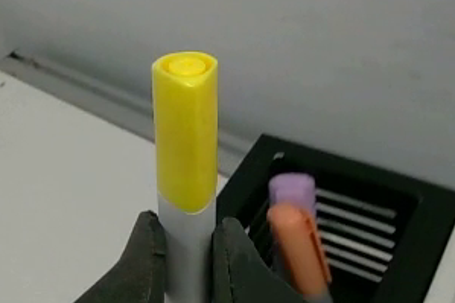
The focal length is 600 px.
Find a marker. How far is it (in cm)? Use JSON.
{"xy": [292, 226], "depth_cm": 27.7}
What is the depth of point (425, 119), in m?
0.414
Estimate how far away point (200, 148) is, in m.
0.119
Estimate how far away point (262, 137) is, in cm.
32.7
